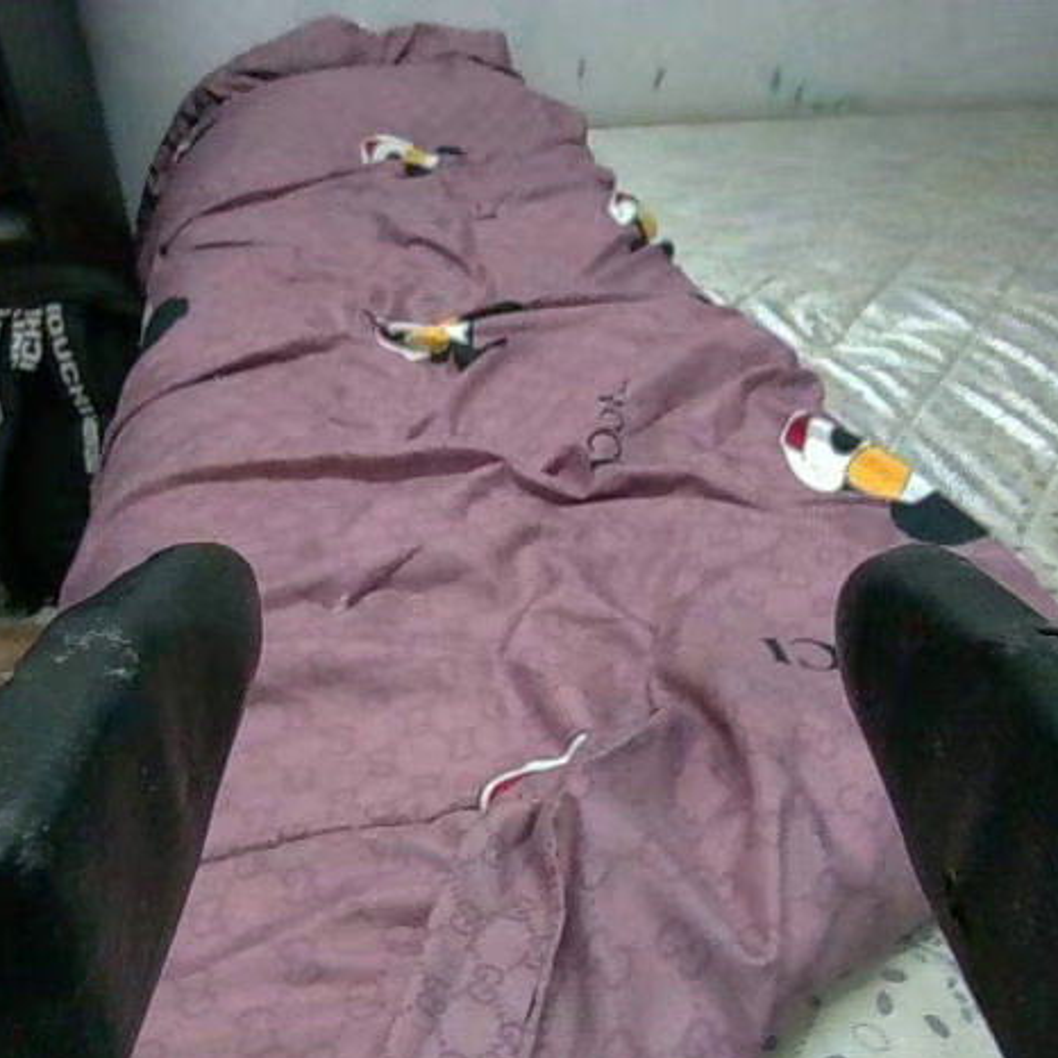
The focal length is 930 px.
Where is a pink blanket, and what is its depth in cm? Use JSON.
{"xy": [523, 550], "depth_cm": 47.1}
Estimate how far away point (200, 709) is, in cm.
8.6
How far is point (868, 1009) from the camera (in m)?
0.303
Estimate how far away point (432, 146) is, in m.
1.073
